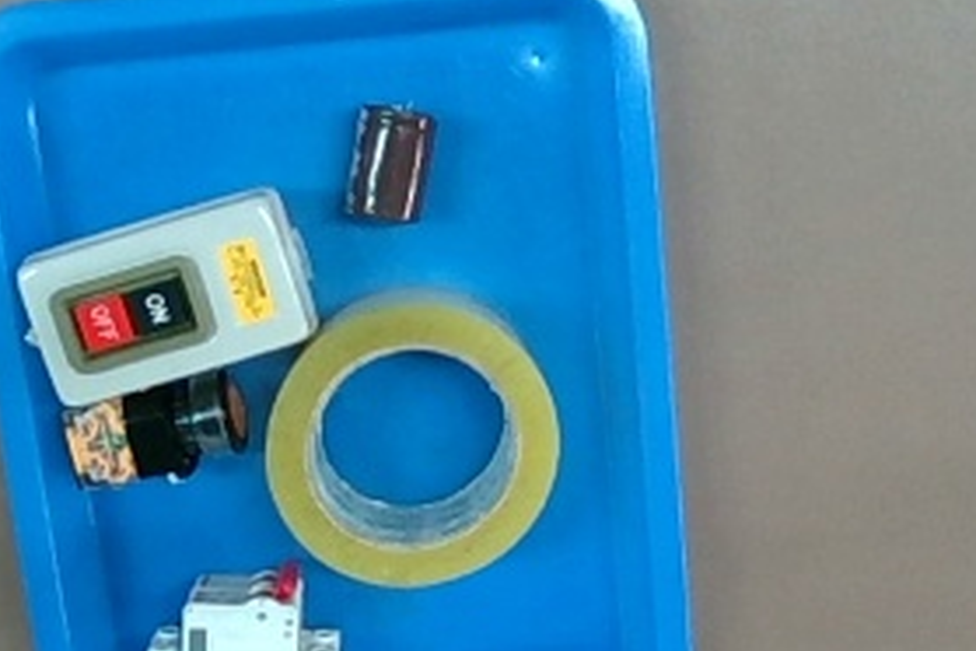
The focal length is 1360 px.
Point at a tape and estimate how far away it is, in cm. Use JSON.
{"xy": [407, 544], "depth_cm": 52.6}
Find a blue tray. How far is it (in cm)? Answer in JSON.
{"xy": [110, 106], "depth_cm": 53.1}
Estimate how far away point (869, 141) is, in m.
0.55
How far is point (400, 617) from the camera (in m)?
0.58
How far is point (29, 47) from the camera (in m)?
0.50
